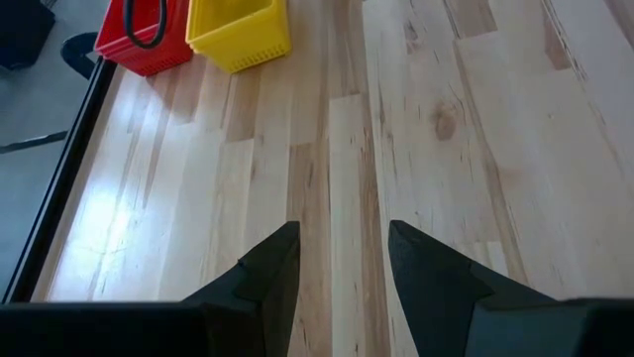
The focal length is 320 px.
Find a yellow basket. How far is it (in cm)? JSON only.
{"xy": [236, 28], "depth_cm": 36.5}
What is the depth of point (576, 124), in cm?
25.9
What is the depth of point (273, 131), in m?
0.36
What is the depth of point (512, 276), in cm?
22.9
